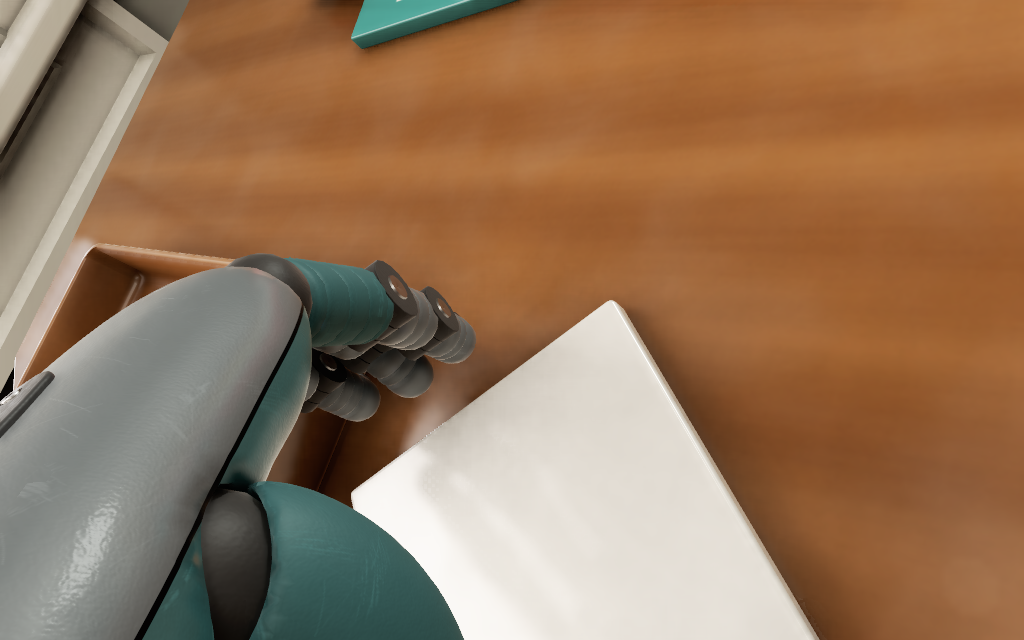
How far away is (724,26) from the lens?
243 millimetres

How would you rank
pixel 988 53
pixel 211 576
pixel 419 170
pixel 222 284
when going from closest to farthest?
pixel 211 576
pixel 222 284
pixel 988 53
pixel 419 170

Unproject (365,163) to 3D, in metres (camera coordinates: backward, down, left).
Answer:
(-0.322, -0.063, 0.059)

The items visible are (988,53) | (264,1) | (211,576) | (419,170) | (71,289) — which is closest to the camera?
(211,576)

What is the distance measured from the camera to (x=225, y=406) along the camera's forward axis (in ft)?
0.336

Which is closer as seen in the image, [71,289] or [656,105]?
[656,105]

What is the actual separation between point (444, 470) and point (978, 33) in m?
0.176

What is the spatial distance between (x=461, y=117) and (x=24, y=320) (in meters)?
0.424

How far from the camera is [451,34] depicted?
1.064 feet

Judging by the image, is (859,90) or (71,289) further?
(71,289)

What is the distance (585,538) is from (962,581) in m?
0.079

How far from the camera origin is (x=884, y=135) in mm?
199

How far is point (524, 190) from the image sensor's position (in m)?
0.264

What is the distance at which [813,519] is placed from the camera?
17.2 centimetres

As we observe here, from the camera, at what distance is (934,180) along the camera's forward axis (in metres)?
0.187

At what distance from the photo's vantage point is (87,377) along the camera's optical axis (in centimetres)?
9.9

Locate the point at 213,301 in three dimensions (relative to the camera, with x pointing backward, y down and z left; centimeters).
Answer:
(-11.8, -0.3, 4.4)

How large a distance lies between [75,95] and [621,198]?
505 mm

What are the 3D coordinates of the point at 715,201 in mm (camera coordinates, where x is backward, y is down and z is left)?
(-219, -32, -56)

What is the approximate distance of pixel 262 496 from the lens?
0.098 m

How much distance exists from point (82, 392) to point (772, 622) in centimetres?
13.3

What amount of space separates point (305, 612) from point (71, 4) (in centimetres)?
58.7
